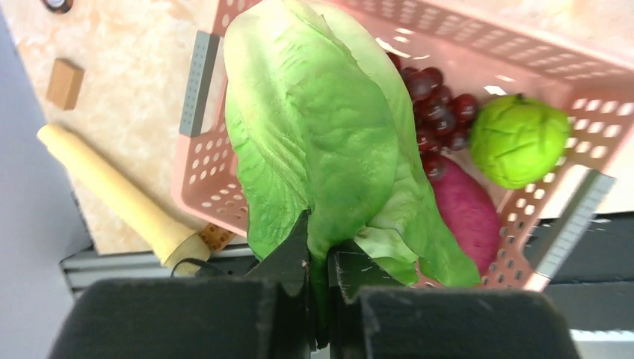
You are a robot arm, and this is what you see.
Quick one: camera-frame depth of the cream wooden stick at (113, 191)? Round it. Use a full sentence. In this image, the depth of the cream wooden stick at (113, 191) is roughly 0.36 metres.
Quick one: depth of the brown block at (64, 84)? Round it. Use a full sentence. In this image, the depth of the brown block at (64, 84) is roughly 0.35 metres.
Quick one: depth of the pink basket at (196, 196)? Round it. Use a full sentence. In this image, the depth of the pink basket at (196, 196) is roughly 0.29 metres.
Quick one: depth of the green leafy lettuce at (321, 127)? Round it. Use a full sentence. In this image, the depth of the green leafy lettuce at (321, 127) is roughly 0.11 metres.
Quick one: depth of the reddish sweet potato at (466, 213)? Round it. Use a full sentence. In this image, the depth of the reddish sweet potato at (466, 213) is roughly 0.26 metres.
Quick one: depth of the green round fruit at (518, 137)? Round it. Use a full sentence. In this image, the depth of the green round fruit at (518, 137) is roughly 0.22 metres.
